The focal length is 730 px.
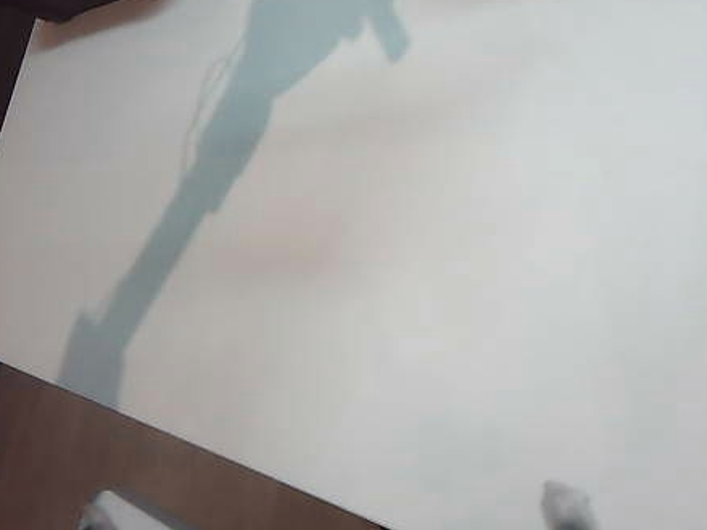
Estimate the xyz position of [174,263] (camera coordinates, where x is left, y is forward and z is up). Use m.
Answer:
(0.147, 0.617, 0.002)

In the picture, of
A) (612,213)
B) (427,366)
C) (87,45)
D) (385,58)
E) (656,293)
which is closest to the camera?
(656,293)

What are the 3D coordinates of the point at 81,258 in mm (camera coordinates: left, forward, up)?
(266, 740, 7)

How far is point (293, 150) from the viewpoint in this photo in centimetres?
54.3

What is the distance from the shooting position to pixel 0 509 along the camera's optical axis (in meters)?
2.514

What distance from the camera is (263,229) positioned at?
54.4 centimetres

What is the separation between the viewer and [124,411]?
614mm

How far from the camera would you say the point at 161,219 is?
64.9cm

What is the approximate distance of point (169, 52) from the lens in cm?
72.1

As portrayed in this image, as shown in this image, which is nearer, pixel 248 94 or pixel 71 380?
pixel 248 94

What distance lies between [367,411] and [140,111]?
0.439 metres

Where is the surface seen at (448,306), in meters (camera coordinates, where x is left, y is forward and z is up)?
(-0.053, 0.406, -0.023)

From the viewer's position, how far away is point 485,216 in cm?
40.3

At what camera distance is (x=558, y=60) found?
394 mm

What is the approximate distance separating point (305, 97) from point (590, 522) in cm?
35.9

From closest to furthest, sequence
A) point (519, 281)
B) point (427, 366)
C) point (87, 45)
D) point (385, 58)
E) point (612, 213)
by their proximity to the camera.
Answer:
point (612, 213), point (519, 281), point (427, 366), point (385, 58), point (87, 45)

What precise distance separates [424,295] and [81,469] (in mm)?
2061

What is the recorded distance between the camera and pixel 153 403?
58.6 centimetres

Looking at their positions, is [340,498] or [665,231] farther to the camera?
[340,498]

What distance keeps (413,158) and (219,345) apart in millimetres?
205

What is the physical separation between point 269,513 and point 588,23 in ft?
4.687

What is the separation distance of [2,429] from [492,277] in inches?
105.26

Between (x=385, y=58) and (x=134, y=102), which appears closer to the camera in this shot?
(x=385, y=58)
